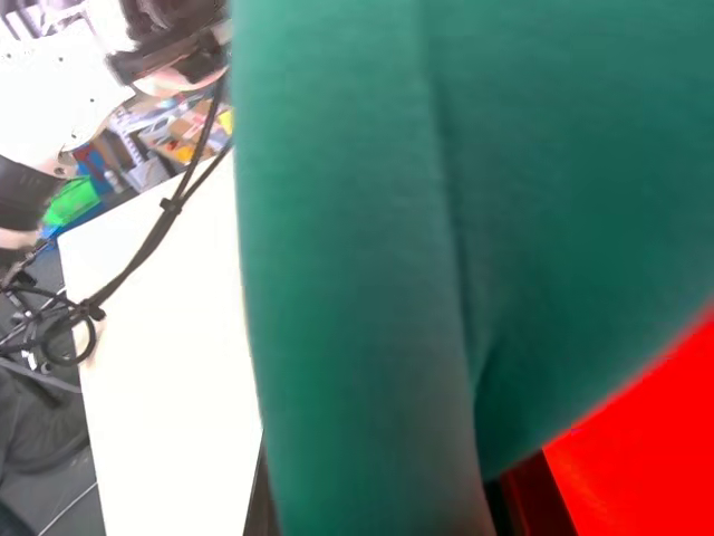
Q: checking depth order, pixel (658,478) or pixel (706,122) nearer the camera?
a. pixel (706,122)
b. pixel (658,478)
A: a. pixel (706,122)
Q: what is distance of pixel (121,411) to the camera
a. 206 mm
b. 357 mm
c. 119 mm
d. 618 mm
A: b. 357 mm
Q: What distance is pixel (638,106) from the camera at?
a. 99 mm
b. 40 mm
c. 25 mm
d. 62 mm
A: d. 62 mm
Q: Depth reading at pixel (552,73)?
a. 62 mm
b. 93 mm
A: a. 62 mm
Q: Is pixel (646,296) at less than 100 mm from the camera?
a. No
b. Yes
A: b. Yes
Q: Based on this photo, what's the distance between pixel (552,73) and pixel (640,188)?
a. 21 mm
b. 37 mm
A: a. 21 mm
